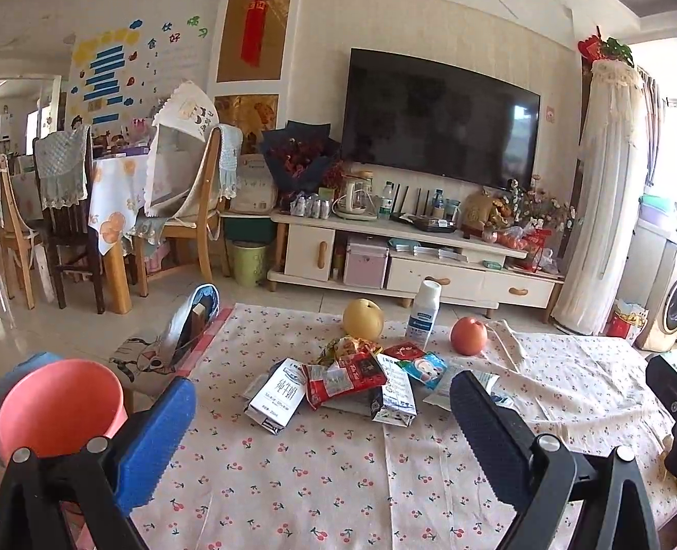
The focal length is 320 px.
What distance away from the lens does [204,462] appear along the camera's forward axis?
0.985ft

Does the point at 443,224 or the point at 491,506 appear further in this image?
the point at 443,224

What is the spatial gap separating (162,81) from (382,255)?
6.117 feet

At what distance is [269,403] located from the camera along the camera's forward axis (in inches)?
14.57

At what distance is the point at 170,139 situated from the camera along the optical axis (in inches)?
53.73

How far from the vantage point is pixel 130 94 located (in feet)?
5.325

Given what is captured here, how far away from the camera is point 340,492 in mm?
296

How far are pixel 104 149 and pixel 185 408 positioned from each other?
1.757 m

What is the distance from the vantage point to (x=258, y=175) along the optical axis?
167.6 centimetres

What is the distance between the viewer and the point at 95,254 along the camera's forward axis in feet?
3.937

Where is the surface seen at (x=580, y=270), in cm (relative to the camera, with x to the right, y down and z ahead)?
(149.3, -4.5, 151.9)

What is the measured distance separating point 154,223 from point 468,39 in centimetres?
209.2

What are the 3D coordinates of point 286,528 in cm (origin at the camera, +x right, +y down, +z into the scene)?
(-4.9, 25.9, 24.2)

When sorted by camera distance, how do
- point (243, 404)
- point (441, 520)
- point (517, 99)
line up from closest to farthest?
1. point (441, 520)
2. point (243, 404)
3. point (517, 99)

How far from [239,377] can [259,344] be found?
0.099 m

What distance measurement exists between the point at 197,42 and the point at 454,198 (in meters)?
1.965

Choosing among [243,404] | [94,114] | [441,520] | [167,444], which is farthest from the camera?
[94,114]

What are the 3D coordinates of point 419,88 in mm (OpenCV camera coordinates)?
(475, -1067, 1538)

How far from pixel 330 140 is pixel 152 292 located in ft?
4.342

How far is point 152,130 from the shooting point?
1102 mm

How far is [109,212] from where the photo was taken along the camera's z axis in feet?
3.643

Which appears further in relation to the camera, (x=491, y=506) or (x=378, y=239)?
(x=378, y=239)
